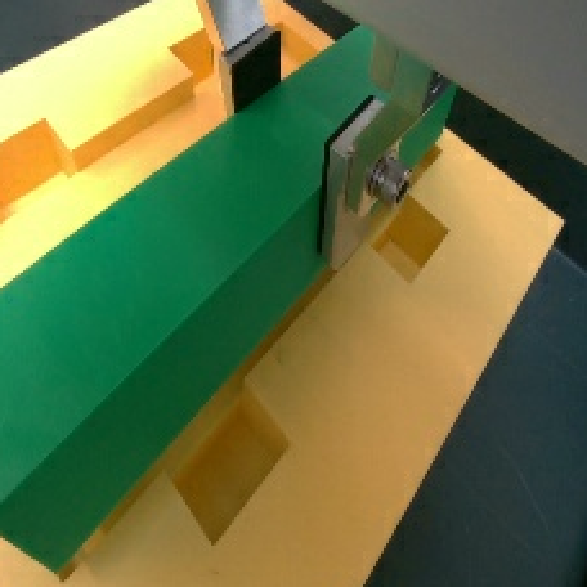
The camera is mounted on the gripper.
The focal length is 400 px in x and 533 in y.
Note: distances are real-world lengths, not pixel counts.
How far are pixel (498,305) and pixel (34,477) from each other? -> The distance is about 16.1 cm.
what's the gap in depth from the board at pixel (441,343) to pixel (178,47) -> The gap is 6.4 cm.
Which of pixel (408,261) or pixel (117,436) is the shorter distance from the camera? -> Pixel (117,436).
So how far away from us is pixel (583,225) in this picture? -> Maybe 24.5 cm.
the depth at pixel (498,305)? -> 16.5 cm or so.
